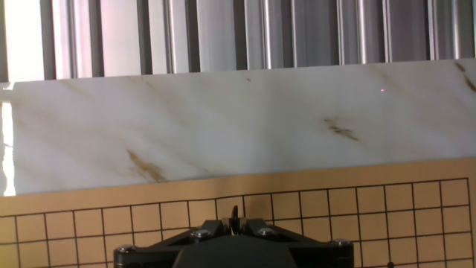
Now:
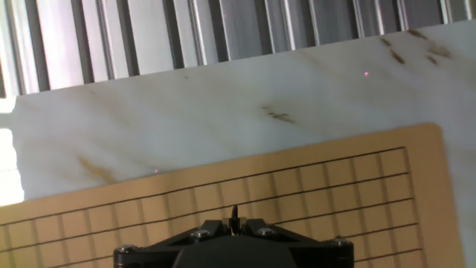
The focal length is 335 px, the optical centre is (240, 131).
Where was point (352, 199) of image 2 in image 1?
[410, 226]
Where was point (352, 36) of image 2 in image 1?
[426, 57]
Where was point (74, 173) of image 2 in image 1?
[120, 166]
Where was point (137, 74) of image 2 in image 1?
[197, 70]
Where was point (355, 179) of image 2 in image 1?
[413, 205]
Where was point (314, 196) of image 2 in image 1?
[370, 220]
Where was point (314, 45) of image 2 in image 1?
[384, 60]
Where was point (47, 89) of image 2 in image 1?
[101, 76]
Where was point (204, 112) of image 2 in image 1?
[264, 118]
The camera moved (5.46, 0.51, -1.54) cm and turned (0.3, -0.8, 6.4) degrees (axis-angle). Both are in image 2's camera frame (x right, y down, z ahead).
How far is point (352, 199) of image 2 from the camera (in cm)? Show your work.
Same point in image 1: (410, 226)
Lens distortion: small
Without the rotation = (410, 226) rotated by (-0.3, 0.8, -6.4) degrees = (426, 209)
Parallax in x = 426 − 352 = 74 px
Pixels from centre = 426 − 240 = 186 px
Depth = (focal length × move right − pixels from centre × move ahead) ÷ parallax = (335 × 5.46 − 186 × (-1.54)) ÷ 74 = (1829.1 − (-286.44)) ÷ 74 = 2115.54 ÷ 74 = 28.6 cm
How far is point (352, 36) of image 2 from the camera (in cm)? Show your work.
Same point in image 1: (426, 57)
Lens distortion: small
Without the rotation = (426, 57) rotated by (-0.3, 0.8, -6.4) degrees = (423, 38)
Parallax in x = 423 − 352 = 71 px
Pixels from centre = 423 − 240 = 183 px
Depth = (focal length × move right − pixels from centre × move ahead) ÷ parallax = (335 × 5.46 − 183 × (-1.54)) ÷ 71 = (1829.1 − (-281.82)) ÷ 71 = 2110.92 ÷ 71 = 29.7 cm
